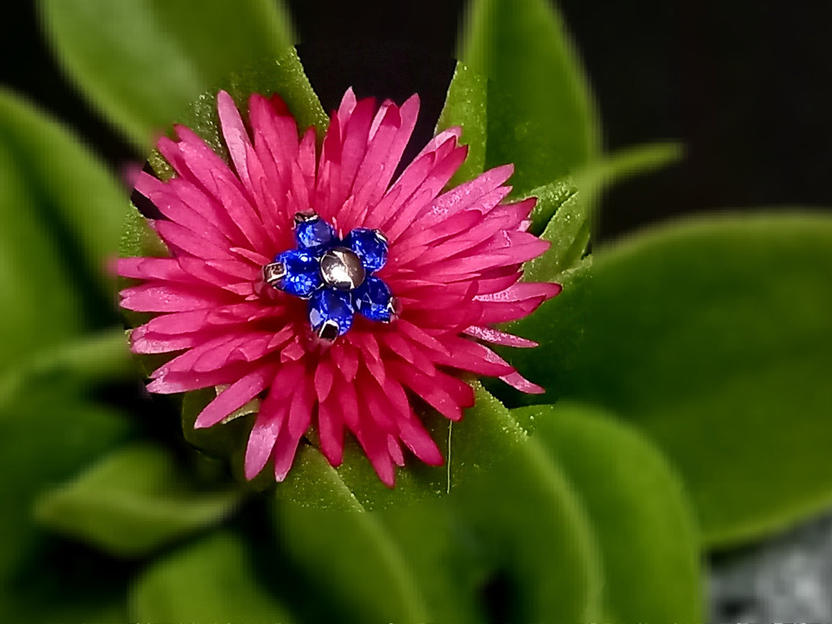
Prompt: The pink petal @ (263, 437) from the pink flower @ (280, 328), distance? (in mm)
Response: Straight-line distance, the pink petal @ (263, 437) to the pink flower @ (280, 328): 4 mm.

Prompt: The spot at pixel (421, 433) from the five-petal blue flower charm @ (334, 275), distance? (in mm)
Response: Straight-line distance, the spot at pixel (421, 433) to the five-petal blue flower charm @ (334, 275): 7 mm.

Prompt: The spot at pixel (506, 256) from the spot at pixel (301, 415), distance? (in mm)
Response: Straight-line distance, the spot at pixel (506, 256) to the spot at pixel (301, 415): 10 mm.

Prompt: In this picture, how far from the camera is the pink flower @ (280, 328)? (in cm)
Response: In camera coordinates, the pink flower @ (280, 328) has a depth of 4.9 cm.

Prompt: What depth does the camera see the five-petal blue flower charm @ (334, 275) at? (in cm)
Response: The camera is separated from the five-petal blue flower charm @ (334, 275) by 4.8 cm.

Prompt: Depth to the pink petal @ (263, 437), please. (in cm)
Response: The depth of the pink petal @ (263, 437) is 5.0 cm.

